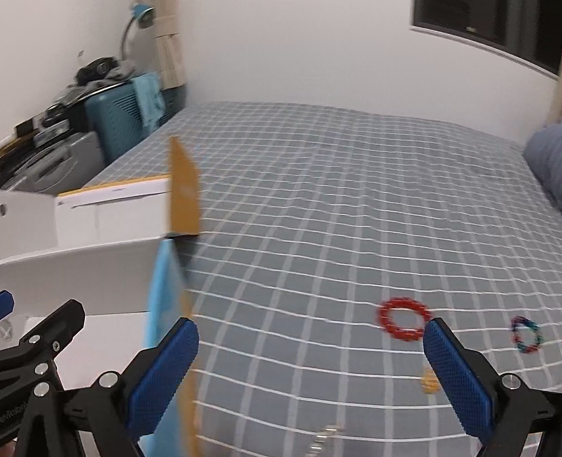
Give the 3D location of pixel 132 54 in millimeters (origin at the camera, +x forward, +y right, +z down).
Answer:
(1024, -741, -839)

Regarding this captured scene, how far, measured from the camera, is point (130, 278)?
0.999ft

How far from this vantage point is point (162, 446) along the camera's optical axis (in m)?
0.136

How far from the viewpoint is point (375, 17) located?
793 mm

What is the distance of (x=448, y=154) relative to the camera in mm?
769

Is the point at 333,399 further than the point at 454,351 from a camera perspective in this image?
Yes

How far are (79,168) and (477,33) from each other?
5.056 ft

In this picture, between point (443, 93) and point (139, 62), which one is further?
point (139, 62)

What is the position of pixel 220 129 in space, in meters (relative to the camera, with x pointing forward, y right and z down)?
(0.953, -0.222, -0.357)

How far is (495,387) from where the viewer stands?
0.172ft

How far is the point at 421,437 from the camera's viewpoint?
0.194 meters

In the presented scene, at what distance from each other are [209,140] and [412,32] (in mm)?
858

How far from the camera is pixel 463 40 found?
28.53 inches

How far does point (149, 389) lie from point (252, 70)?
47.69 inches

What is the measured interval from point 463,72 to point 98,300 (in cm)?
128.1

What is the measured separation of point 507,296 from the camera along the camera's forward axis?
1.084ft

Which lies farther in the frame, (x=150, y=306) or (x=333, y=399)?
(x=333, y=399)
